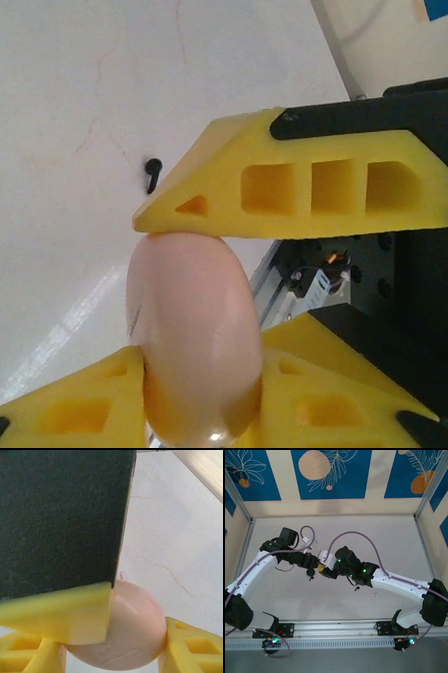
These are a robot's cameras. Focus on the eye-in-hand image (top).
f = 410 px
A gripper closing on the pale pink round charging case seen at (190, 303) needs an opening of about 23 mm.
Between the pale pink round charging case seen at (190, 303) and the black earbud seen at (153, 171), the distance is 293 mm.
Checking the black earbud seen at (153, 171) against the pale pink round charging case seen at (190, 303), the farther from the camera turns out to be the black earbud.
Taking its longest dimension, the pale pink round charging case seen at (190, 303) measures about 40 mm.
